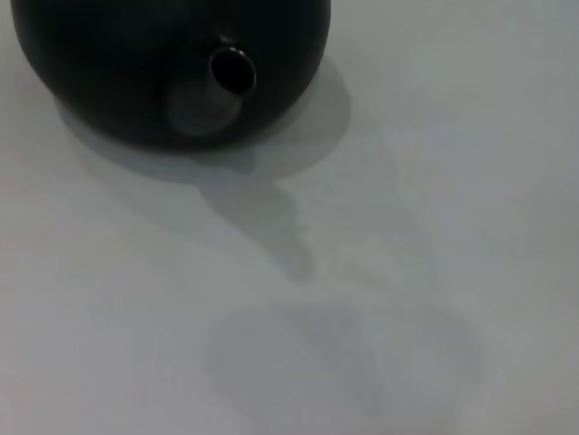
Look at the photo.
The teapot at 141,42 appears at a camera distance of 24.3 centimetres.
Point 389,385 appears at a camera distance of 24.2 centimetres.
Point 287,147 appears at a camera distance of 31.4 centimetres.
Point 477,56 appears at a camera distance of 38.0 centimetres.
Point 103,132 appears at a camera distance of 30.3 centimetres.
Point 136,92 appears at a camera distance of 25.3 centimetres.
